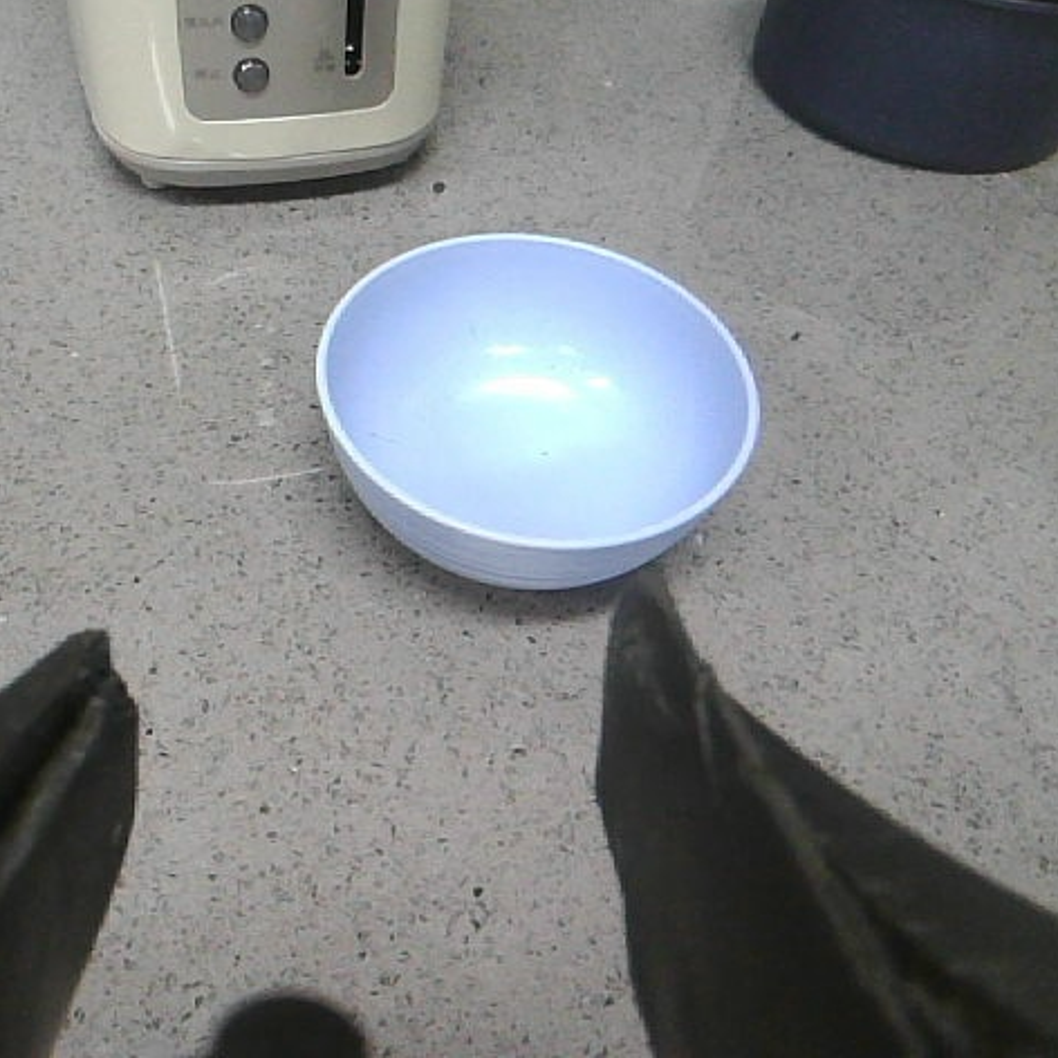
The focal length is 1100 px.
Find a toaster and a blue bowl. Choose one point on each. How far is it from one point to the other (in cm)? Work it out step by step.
Toaster: at (223, 84), depth ≈ 42.2 cm
Blue bowl: at (541, 409), depth ≈ 38.8 cm
Offset in the image plane ≈ 17.1 cm
Depth offset = 42.2 - 38.8 = 3.4 cm
Distance = sqrt(offset in the image plane^2 + depth offset^2) = sqrt(17.1^2 + 3.4^2) = 17.4 cm
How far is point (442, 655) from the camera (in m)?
0.33
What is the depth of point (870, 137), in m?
0.50
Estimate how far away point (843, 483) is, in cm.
38.5
